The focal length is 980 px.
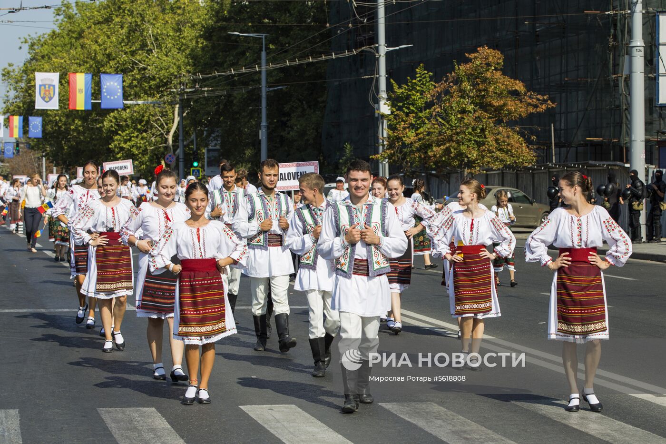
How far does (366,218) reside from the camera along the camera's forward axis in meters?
7.04

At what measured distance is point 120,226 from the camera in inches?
398

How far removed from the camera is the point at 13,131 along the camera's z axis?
69500 mm

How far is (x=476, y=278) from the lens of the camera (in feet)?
29.9

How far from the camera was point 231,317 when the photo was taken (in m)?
7.37

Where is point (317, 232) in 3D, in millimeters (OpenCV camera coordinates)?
(-129, 85, 7977)

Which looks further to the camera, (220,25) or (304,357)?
(220,25)

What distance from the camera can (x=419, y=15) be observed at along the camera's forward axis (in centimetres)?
4491

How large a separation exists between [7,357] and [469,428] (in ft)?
16.0

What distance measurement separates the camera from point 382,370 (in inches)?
338

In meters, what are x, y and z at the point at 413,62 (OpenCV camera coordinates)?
(3.75, -7.47, 45.97)

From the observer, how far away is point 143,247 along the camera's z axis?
26.8 feet

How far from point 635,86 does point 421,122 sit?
1041 cm

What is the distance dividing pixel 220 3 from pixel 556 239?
160 ft

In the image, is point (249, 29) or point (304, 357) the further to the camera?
point (249, 29)

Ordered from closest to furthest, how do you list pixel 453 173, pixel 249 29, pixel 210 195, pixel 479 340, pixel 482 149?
pixel 479 340
pixel 210 195
pixel 482 149
pixel 453 173
pixel 249 29

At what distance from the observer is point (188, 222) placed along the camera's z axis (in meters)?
7.33

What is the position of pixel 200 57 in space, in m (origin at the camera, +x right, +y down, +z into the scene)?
(-7.28, -9.02, 54.09)

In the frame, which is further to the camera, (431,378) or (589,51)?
(589,51)

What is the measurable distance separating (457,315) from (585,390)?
2.15m

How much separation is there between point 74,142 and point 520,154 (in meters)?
51.8

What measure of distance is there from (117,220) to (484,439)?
5.22 metres

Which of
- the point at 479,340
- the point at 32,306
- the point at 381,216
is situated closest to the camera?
the point at 381,216
